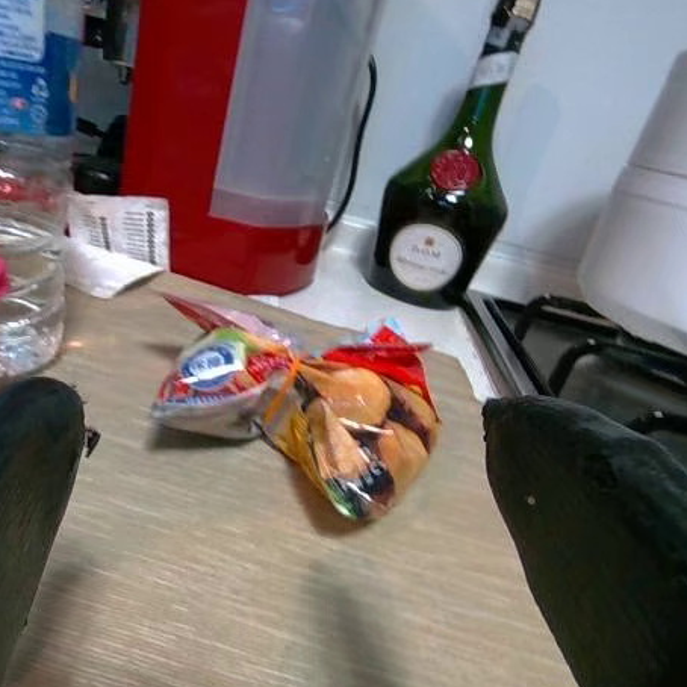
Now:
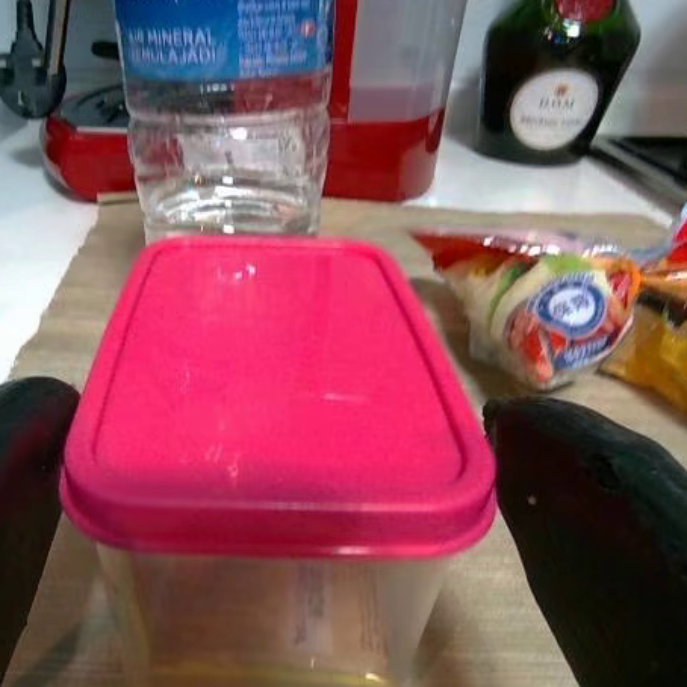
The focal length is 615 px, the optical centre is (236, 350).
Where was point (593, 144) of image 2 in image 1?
[467, 297]
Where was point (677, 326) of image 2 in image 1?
[304, 406]
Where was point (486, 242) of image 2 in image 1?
[198, 311]
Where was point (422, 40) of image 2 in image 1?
[283, 165]
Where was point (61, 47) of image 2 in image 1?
hidden
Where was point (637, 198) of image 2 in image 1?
[469, 347]
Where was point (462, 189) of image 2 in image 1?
[320, 302]
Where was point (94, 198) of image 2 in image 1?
out of view
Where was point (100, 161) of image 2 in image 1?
hidden
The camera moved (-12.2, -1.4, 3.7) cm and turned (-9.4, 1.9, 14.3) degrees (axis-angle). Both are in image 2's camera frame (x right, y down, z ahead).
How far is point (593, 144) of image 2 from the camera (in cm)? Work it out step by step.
Same point in image 1: (467, 297)
Lens distortion: small
Corrected for the turn = (467, 297) rotated by (9.4, -1.9, -14.3) degrees = (419, 140)
Disparity in x = 419 − 593 = -174 px
Pixels from centre = 419 − 236 = 183 px
Depth = (focal length × move right − pixels from centre × move ahead) ÷ disparity = (615 × (-12.2) − 183 × 3.7) ÷ (-174) = (-7503 − 677.1) ÷ (-174) = -8180.1 ÷ (-174) = 47.0 cm
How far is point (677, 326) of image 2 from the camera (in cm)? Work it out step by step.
Same point in image 1: (304, 406)
Lens distortion: small
Corrected for the turn = (304, 406) rotated by (9.4, -1.9, -14.3) degrees = (283, 290)
Disparity in x = 283 − 677 = -394 px
Pixels from centre = 283 − 236 = 47 px
Depth = (focal length × move right − pixels from centre × move ahead) ÷ disparity = (615 × (-12.2) − 47 × 3.7) ÷ (-394) = (-7503 − 173.9) ÷ (-394) = -7676.9 ÷ (-394) = 19.5 cm
